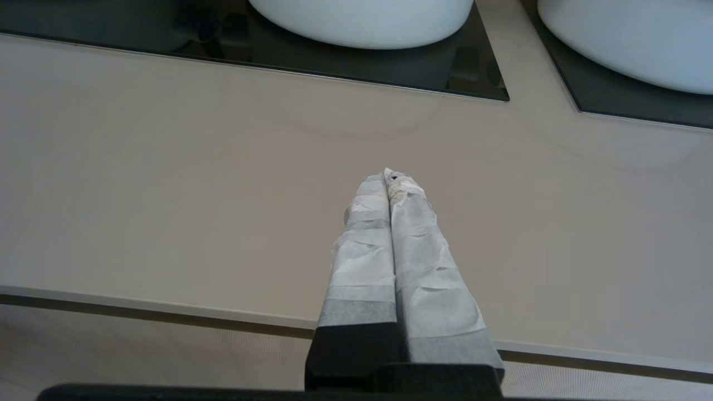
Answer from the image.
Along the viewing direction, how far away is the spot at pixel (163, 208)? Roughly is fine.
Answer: 26cm from the camera.
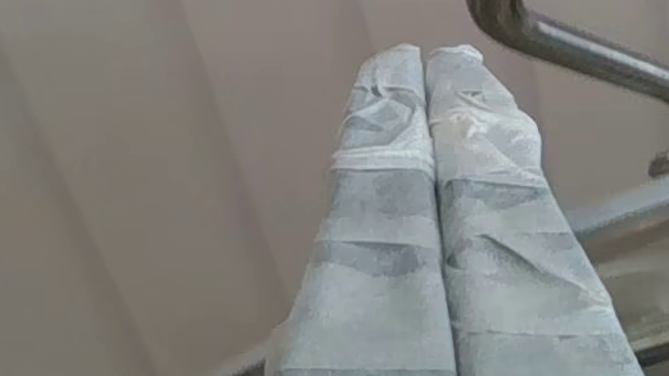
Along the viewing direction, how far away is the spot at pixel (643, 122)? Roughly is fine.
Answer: 45cm from the camera.
